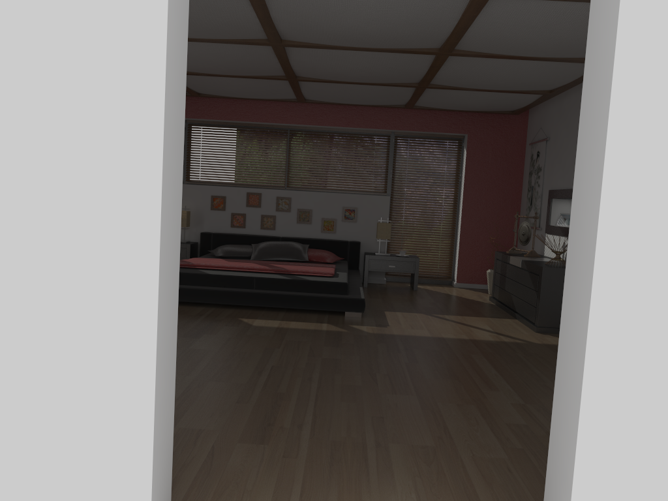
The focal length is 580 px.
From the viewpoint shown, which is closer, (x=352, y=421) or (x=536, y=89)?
(x=352, y=421)

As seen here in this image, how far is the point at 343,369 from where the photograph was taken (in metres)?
3.79

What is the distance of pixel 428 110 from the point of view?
25.7ft

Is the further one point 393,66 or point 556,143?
point 556,143

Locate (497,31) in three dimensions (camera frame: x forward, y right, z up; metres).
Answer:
(4.06, 1.15, 1.54)

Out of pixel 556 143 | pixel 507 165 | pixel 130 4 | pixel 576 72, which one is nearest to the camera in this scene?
pixel 130 4

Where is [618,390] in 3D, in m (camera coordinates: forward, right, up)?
(1.62, 0.79, -0.39)

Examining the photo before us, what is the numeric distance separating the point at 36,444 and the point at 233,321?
3.35 m

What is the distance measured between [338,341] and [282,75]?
3108mm

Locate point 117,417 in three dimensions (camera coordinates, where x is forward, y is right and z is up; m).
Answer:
(1.65, -0.62, -0.48)

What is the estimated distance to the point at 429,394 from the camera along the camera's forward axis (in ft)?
11.1

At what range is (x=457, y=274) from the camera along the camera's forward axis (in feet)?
26.3

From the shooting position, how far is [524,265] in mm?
5815

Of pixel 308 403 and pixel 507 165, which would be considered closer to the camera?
pixel 308 403

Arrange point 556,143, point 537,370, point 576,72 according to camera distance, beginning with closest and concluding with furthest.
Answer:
point 537,370, point 576,72, point 556,143

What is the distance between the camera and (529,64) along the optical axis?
4945mm

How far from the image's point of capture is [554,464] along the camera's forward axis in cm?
179

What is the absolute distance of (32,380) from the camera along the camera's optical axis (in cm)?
165

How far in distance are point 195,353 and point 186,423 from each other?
123cm

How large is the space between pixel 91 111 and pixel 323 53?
146 inches

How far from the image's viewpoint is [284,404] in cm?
308

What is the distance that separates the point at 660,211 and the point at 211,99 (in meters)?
7.09

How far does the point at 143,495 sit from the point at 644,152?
170 centimetres
